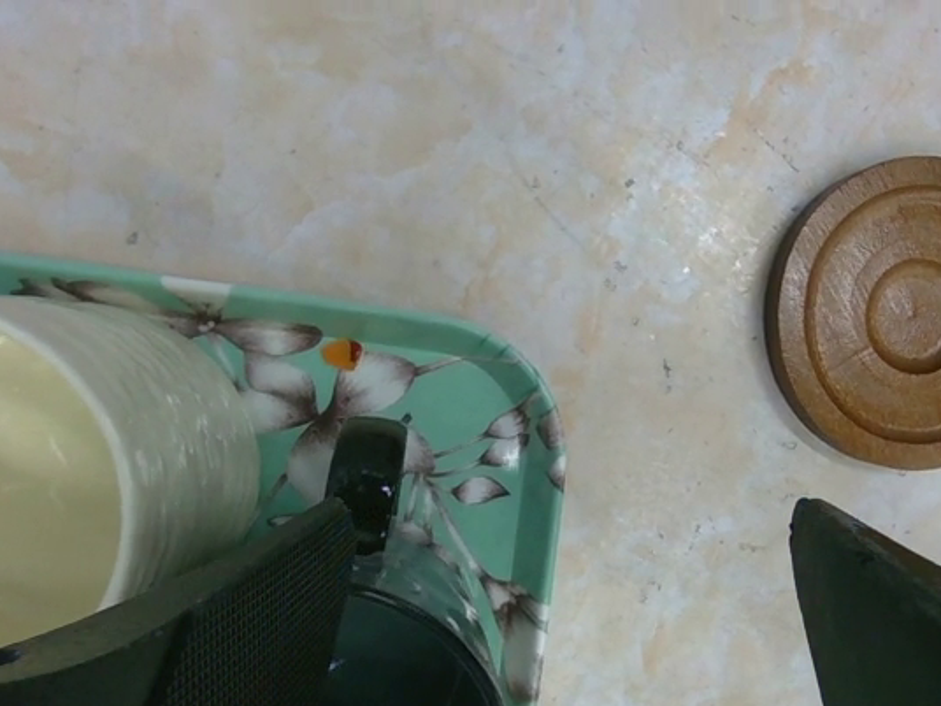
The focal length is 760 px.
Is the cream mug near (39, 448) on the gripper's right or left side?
left
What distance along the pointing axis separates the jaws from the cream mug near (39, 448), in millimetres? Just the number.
60
